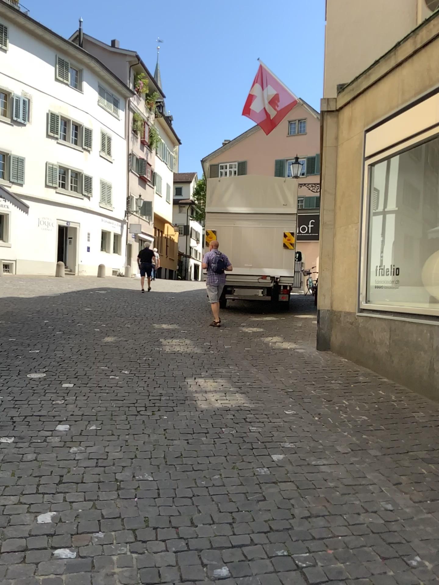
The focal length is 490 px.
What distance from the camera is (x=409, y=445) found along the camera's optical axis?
371 centimetres

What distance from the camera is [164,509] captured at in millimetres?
2666

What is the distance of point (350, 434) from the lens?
12.9 feet

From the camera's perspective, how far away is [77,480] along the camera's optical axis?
2.94 m

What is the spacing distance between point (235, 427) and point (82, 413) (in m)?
1.30

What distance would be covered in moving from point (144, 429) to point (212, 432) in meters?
0.54

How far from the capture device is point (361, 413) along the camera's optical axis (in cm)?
441

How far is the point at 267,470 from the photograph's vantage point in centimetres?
322

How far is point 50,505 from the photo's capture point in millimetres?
2631

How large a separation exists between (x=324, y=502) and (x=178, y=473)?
922 millimetres

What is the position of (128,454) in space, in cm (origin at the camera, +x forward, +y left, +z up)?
(334, 63, -113)

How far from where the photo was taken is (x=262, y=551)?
92.3 inches

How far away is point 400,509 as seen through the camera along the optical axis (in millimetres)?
2811

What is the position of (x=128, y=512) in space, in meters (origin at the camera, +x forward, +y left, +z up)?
(2.62, 0.50, -1.19)

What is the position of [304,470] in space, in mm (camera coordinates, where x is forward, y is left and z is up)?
(3252, -559, -1204)
